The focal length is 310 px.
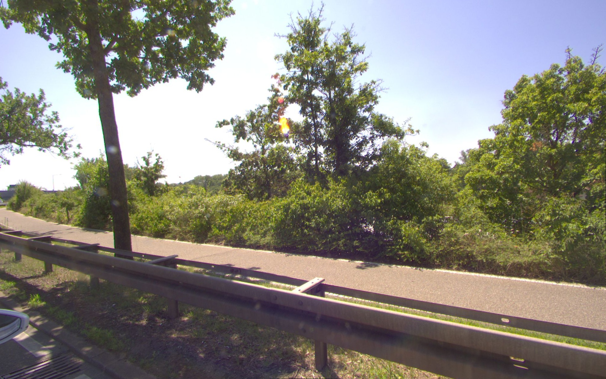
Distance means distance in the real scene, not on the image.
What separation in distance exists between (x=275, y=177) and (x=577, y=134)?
12257 mm

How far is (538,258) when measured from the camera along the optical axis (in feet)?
15.0

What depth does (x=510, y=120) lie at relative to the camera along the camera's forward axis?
23.4ft

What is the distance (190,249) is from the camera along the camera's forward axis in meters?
7.85

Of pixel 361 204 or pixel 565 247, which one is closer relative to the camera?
pixel 565 247

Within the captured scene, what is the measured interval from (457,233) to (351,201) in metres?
2.06

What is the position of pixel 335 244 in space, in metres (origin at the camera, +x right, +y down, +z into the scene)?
(0.66, 0.97, 6.41)

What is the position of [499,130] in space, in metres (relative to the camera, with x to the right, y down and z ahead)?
(5.46, -1.73, 8.63)

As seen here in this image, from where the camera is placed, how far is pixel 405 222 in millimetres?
6518

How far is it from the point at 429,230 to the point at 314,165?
4.86 m

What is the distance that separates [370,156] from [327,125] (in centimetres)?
158

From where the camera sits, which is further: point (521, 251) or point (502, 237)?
point (502, 237)

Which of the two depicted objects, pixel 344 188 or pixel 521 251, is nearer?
pixel 521 251

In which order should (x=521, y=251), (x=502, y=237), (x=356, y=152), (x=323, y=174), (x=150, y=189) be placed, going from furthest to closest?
1. (x=150, y=189)
2. (x=323, y=174)
3. (x=356, y=152)
4. (x=502, y=237)
5. (x=521, y=251)

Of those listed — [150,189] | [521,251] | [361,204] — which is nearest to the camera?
[521,251]

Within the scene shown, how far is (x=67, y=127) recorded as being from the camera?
13517mm

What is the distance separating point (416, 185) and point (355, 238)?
172 cm

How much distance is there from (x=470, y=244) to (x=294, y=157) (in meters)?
6.09

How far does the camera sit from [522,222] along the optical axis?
713 centimetres

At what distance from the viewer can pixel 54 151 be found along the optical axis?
1246cm

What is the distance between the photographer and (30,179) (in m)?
28.9

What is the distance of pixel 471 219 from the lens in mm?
5531

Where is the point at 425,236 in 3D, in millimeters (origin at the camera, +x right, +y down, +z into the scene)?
(2280, 742, 5785)
